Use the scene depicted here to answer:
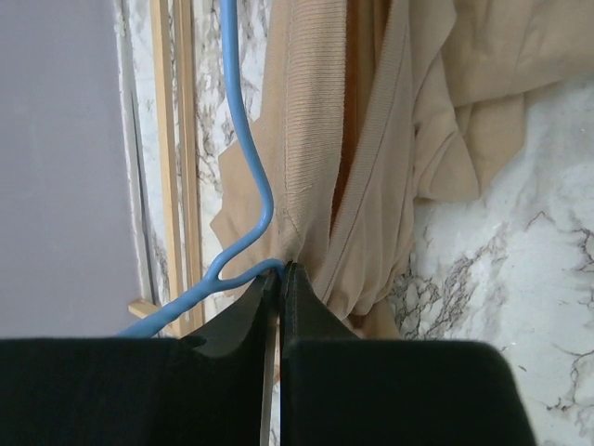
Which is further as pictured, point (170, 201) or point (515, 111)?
point (170, 201)

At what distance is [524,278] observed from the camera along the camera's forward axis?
274mm

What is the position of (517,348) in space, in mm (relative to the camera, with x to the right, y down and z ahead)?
(174, 97, 288)

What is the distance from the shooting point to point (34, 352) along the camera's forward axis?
3.3 cm

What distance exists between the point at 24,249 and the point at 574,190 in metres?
0.545

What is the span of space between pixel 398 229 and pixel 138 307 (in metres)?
0.446

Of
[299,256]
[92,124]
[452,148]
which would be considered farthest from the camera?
[92,124]

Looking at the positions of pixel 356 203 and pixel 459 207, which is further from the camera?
pixel 459 207

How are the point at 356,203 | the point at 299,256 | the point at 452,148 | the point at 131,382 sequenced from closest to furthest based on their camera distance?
1. the point at 131,382
2. the point at 299,256
3. the point at 356,203
4. the point at 452,148

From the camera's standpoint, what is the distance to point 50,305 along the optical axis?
459 mm

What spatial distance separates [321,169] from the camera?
0.139 m

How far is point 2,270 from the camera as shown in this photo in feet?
1.341

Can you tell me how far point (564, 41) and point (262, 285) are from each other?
212 mm

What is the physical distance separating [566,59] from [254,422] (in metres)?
0.244

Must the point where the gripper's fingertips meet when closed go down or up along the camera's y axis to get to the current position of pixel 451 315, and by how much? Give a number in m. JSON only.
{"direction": "down", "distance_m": 0.057}

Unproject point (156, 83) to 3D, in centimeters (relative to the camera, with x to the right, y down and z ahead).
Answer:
(-14.9, -14.9, 37.3)

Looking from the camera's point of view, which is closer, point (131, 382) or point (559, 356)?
point (131, 382)

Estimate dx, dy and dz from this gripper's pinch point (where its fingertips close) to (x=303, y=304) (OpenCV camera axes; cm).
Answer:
(0.8, 0.2, -5.1)

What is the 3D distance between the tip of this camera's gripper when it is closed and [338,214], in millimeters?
43

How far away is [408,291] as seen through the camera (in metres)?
0.327

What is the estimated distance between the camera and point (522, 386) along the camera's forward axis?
11.55 inches

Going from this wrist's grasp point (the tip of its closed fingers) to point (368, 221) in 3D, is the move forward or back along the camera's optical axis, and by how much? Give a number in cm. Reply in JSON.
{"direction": "forward", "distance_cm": 5.4}

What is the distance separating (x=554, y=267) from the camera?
0.262 m

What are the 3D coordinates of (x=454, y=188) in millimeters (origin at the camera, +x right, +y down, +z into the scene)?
(105, -27, 247)

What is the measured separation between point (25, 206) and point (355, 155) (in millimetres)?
424

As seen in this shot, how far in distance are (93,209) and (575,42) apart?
524mm

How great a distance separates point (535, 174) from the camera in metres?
0.255
